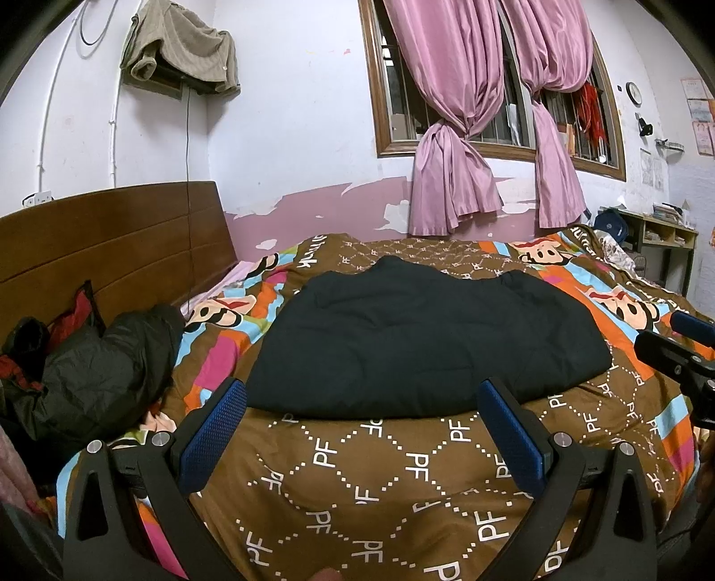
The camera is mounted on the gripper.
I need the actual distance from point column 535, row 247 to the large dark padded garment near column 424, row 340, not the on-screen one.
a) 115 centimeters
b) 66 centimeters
a
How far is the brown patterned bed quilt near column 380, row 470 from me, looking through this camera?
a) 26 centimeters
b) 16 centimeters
a
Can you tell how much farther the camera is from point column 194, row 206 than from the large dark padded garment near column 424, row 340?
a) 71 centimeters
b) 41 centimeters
a
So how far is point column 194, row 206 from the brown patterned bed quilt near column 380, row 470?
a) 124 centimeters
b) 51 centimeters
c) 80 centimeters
a
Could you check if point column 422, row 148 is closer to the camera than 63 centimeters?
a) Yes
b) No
b
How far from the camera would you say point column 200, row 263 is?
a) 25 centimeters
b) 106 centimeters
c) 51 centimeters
b
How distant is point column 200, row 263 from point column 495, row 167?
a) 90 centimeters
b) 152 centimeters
b
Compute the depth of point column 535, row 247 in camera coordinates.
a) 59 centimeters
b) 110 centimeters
b
